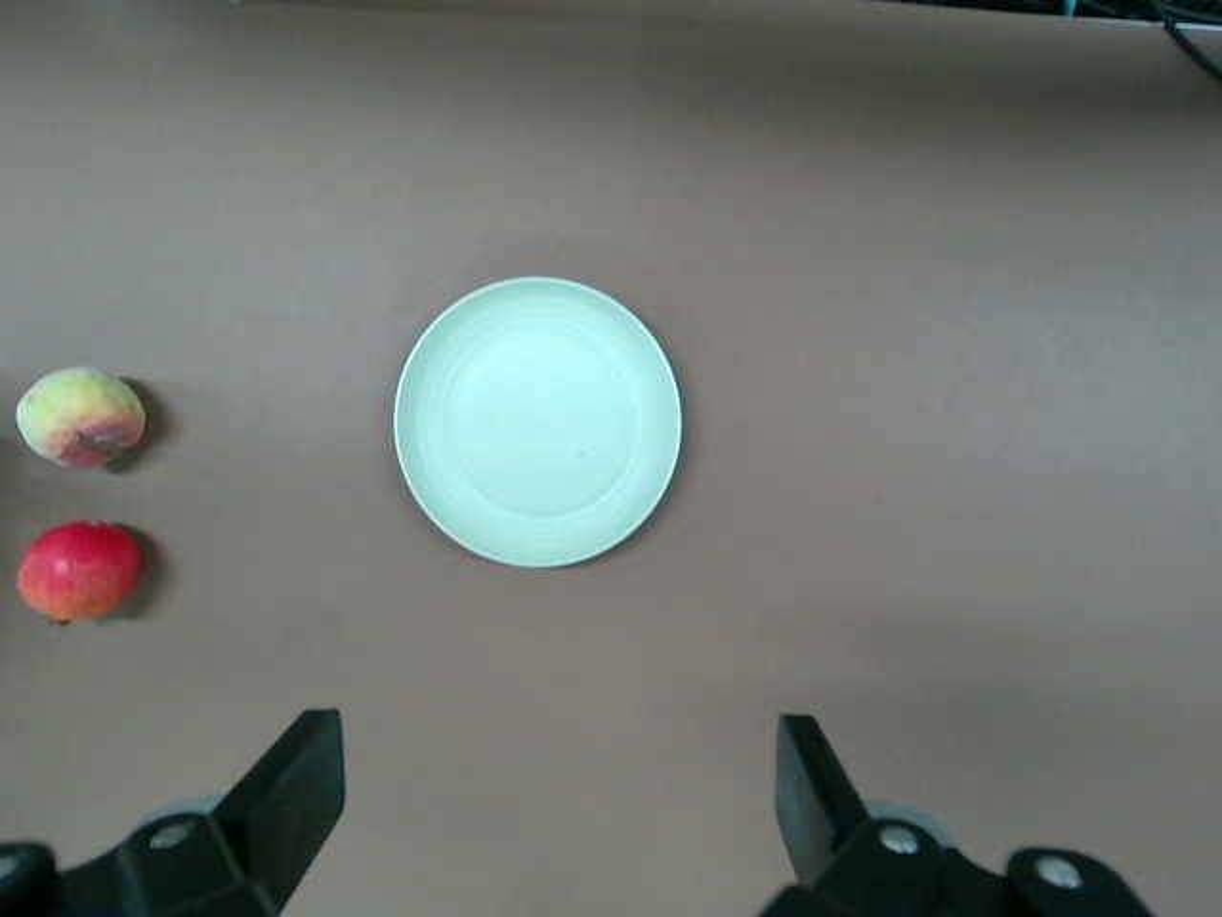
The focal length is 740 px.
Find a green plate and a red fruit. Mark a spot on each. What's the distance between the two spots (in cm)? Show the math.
Green plate: pixel (537, 423), depth ≈ 60.1 cm
Red fruit: pixel (79, 572), depth ≈ 56.5 cm
Offset in the image plane ≈ 37.0 cm
Depth offset = 60.1 - 56.5 = 3.6 cm
Straight-line distance = √(offset in the image plane² + depth offset²) = √(37.0² + 3.6²) = 37.2 cm
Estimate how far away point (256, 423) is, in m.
0.618
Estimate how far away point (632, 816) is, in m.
0.624
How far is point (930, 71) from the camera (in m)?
0.582
